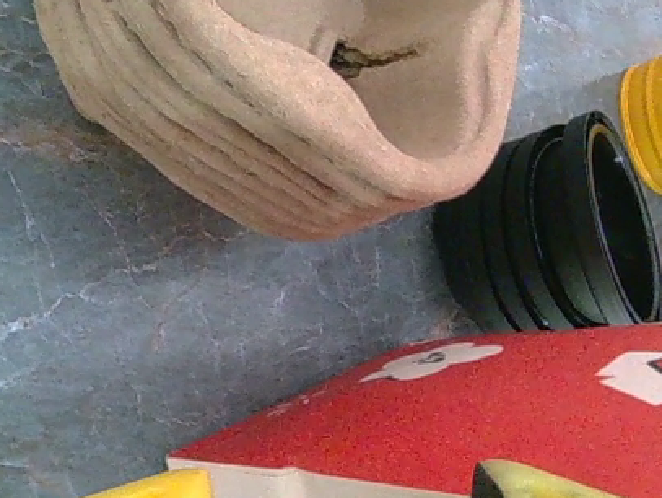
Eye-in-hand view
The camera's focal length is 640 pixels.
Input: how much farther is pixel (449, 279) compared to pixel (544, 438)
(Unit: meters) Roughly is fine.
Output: Around 0.14 m.
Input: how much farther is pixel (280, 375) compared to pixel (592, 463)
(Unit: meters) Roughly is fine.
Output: Around 0.10 m.
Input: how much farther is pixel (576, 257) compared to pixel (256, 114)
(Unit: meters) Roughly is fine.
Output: Around 0.09 m.
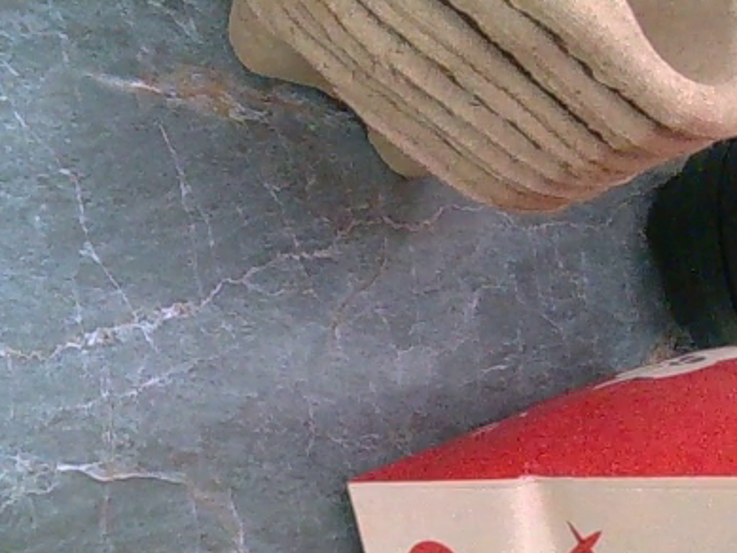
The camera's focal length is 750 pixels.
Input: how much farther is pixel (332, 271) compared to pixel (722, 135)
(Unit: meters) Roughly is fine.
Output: Around 0.05 m.
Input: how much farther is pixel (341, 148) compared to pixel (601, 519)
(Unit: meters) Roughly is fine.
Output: Around 0.07 m.
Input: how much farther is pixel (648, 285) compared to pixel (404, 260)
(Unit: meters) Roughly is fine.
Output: Around 0.06 m.
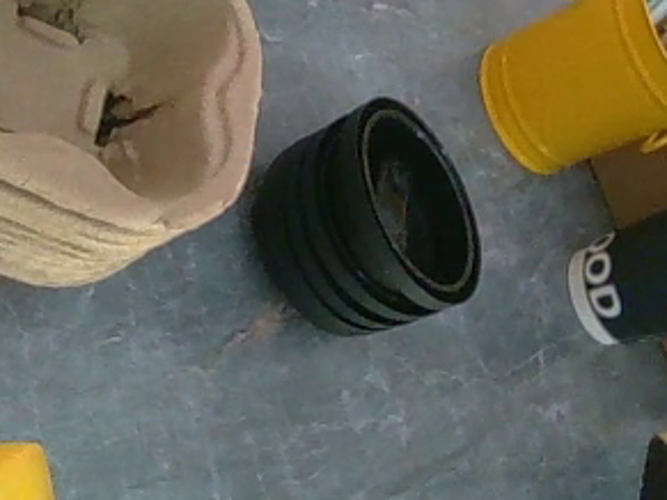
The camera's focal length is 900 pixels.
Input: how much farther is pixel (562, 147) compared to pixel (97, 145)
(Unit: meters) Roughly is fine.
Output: Around 0.26 m.
